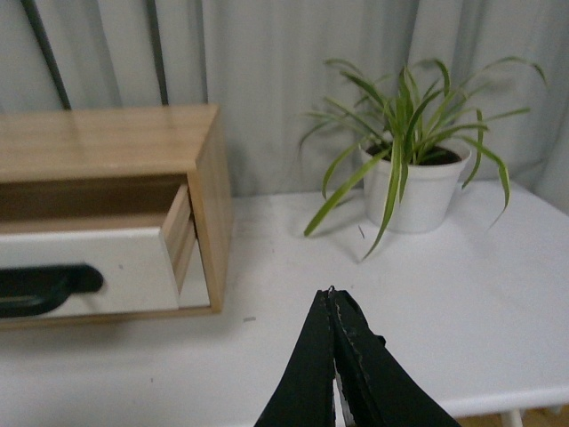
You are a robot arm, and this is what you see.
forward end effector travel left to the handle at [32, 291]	114 mm
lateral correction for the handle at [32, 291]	Left
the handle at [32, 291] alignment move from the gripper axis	Left 189 mm and down 102 mm
